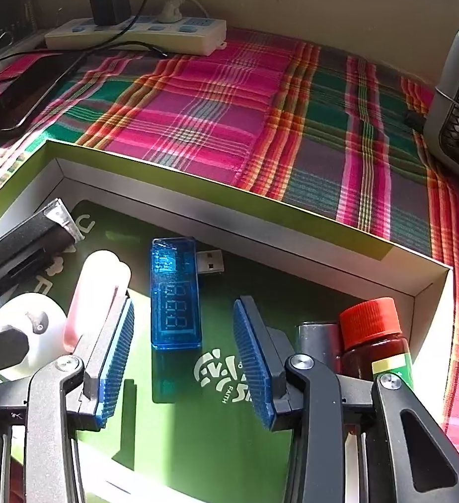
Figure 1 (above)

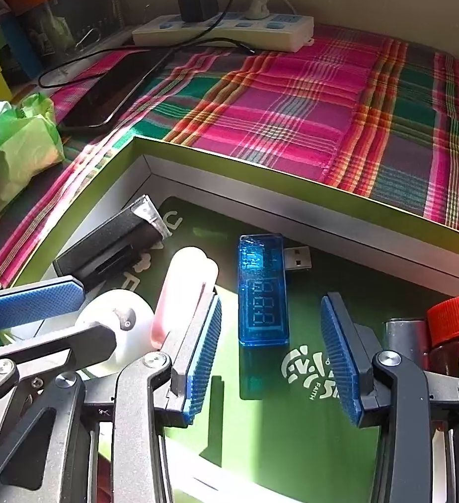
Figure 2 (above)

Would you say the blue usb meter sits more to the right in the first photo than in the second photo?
No.
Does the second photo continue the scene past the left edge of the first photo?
Yes.
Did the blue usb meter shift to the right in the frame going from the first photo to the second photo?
Yes.
